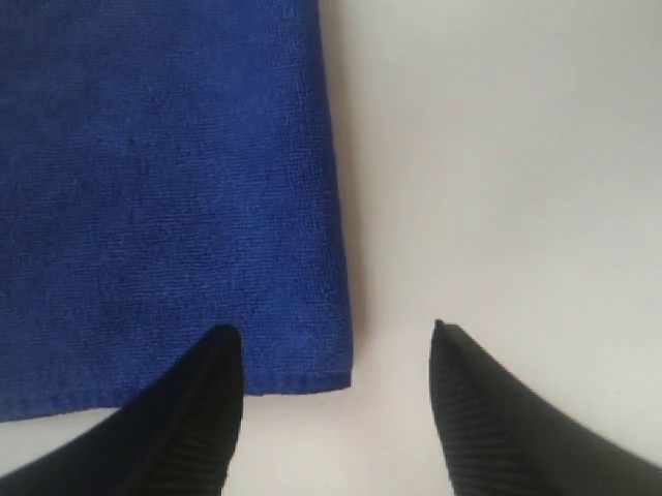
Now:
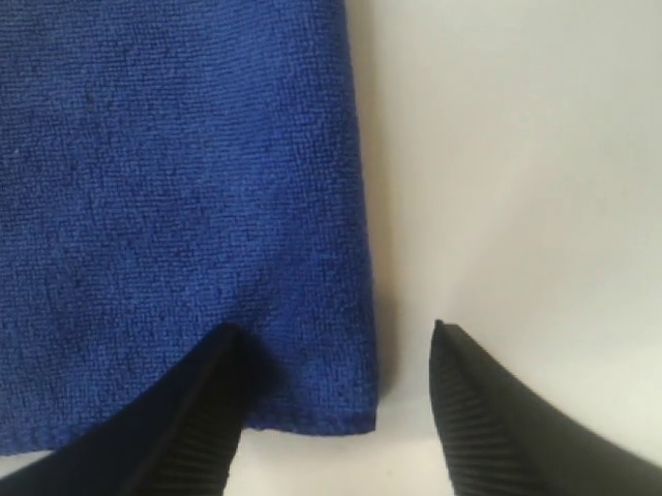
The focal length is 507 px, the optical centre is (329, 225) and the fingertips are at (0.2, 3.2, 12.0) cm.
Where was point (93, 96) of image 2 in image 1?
[135, 139]
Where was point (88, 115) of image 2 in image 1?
[131, 153]
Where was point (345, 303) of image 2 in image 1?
[329, 290]
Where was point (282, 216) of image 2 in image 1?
[278, 227]
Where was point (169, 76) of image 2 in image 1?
[192, 124]
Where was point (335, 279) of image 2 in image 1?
[321, 273]
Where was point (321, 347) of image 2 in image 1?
[311, 324]
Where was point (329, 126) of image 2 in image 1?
[314, 161]
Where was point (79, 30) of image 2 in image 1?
[124, 90]
